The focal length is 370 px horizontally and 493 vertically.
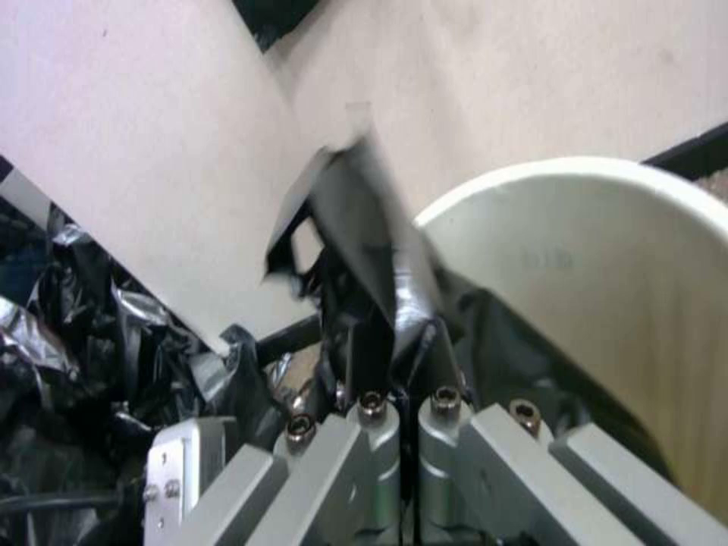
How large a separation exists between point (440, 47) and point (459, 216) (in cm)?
19.9

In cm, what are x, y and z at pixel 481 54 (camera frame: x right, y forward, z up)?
(13.8, 43.1, 19.5)

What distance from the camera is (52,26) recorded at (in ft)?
1.427

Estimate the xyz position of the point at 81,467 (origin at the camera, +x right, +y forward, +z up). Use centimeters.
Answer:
(-41.2, 53.8, -20.9)

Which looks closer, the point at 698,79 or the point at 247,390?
the point at 698,79

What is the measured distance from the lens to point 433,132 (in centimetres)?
49.1

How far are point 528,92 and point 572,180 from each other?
0.666 feet

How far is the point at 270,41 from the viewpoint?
1.348 ft

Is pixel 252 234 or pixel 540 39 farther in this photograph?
pixel 252 234

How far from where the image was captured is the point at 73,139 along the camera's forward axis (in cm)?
52.2

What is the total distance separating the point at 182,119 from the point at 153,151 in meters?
0.069

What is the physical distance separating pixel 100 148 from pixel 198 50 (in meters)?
0.209

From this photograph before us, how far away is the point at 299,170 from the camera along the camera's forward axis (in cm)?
53.1

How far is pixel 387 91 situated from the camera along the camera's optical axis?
461 mm

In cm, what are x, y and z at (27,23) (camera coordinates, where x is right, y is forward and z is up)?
(-39.6, 43.5, 22.4)

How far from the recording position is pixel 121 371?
0.686 metres

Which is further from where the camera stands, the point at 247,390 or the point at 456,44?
the point at 247,390

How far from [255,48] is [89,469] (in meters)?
0.505

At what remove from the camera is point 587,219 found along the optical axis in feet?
0.954

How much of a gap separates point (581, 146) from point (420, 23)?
0.829 ft

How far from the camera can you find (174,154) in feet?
1.729
